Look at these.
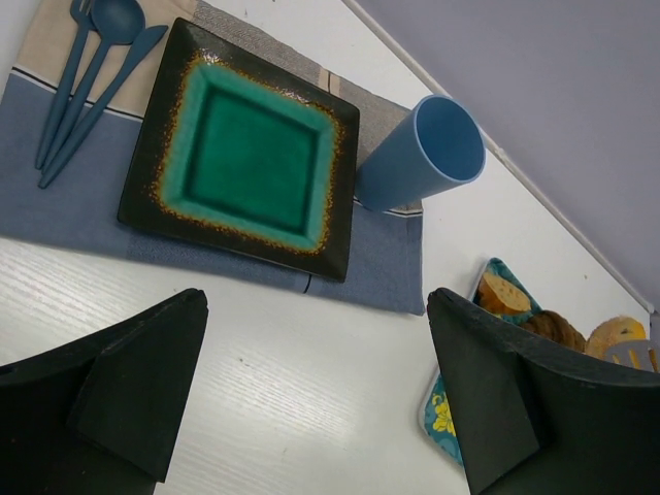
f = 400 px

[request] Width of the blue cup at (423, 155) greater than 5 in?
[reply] No
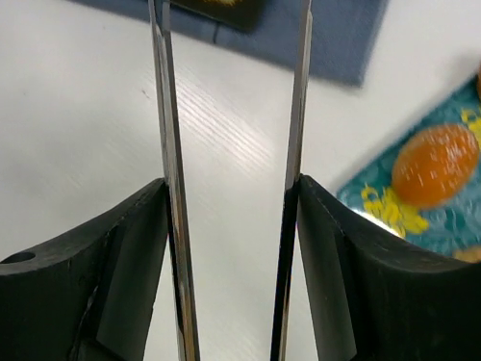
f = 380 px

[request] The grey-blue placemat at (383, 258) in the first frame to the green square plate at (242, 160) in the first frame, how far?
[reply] Straight line: 7.0 in.
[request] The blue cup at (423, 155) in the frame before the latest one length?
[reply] About 5.2 in, I think.
